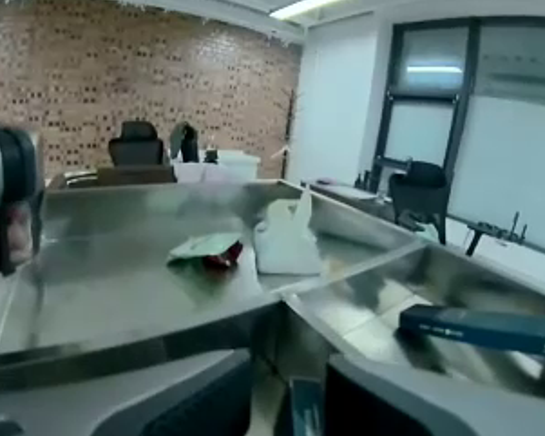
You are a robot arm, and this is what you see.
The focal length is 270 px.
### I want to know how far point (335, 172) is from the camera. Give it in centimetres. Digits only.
353.9

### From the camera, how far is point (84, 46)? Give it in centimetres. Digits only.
252.6

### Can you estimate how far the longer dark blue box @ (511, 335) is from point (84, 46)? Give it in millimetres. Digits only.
3923

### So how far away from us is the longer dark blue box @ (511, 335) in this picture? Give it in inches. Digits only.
6.5

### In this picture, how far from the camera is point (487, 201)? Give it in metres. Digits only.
2.183

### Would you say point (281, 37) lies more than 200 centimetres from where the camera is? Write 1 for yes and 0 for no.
1

